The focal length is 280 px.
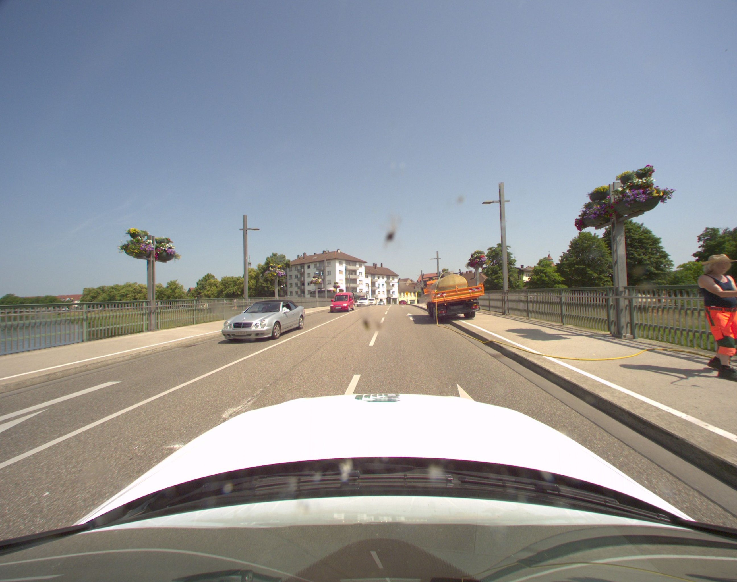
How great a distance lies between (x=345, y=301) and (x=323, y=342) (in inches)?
632

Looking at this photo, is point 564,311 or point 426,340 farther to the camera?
point 564,311

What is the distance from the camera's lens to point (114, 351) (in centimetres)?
759

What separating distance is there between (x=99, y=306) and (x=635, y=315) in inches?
638

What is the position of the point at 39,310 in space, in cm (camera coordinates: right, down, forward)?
(-960, 59, 792)

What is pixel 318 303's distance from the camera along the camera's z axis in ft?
120

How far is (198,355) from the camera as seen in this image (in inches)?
288

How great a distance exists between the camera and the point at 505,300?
47.6 feet

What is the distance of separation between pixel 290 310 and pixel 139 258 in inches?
254

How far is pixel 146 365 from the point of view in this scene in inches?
252

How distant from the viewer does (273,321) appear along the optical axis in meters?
9.64

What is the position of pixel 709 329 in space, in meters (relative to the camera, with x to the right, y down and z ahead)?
(5.02, 0.59, 4.12)

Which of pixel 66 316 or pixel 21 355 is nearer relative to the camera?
pixel 21 355

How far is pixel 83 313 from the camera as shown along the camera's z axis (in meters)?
9.04

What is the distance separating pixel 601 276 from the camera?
2154 inches

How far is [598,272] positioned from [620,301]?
60.7 meters

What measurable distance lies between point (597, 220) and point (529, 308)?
5268 mm

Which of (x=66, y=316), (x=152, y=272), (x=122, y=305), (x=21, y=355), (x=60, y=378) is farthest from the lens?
(x=152, y=272)

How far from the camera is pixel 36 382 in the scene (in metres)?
5.28

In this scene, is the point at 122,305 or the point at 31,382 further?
the point at 122,305

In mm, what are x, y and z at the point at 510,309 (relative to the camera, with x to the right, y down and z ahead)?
(6971, 983, 14045)

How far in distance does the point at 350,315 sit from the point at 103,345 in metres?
13.0

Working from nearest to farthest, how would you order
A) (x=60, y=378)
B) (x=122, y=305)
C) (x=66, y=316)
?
(x=60, y=378) → (x=66, y=316) → (x=122, y=305)
